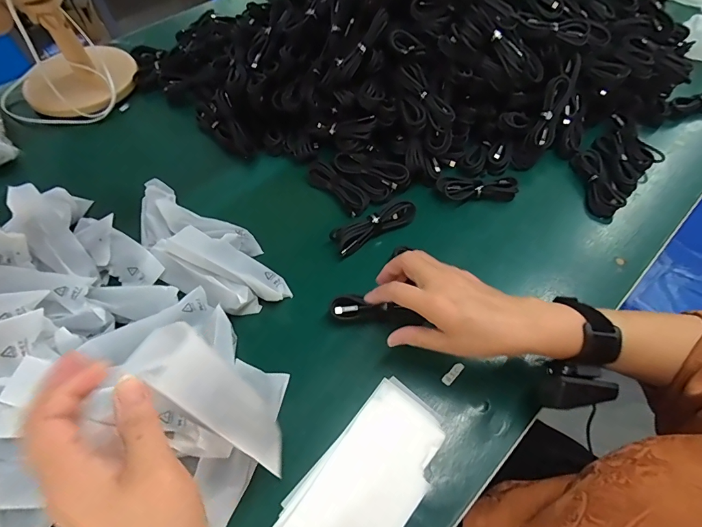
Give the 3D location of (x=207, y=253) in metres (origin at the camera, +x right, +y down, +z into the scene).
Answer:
(-0.171, -0.012, 0.464)

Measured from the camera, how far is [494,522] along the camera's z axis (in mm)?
362

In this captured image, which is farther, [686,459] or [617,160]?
[617,160]

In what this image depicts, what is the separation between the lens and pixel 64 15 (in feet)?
2.067

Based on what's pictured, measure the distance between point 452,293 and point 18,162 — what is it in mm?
712

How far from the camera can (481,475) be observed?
0.371 metres

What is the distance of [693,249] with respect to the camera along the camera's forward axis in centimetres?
129.6

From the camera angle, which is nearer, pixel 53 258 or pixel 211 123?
pixel 53 258

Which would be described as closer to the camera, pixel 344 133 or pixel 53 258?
pixel 53 258

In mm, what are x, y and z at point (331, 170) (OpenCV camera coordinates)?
(-28, -135, 567)

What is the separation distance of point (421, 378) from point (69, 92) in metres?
0.782

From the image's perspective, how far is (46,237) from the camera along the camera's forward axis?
0.456 metres

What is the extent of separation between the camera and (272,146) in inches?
23.94

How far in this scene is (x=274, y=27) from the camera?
2.011 feet

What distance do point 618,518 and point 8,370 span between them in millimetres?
489

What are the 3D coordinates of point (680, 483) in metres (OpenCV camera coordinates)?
(0.201, 0.134, 0.237)

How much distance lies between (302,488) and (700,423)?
342mm

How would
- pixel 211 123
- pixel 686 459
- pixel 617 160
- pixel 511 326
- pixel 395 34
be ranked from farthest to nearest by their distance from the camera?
1. pixel 211 123
2. pixel 617 160
3. pixel 395 34
4. pixel 511 326
5. pixel 686 459

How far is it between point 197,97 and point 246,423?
61.2cm

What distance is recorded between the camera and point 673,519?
0.217m

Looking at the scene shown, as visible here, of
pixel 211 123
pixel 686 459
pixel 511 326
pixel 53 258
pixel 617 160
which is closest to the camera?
pixel 686 459

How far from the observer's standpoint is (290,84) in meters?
0.581

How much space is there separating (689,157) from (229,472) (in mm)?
743
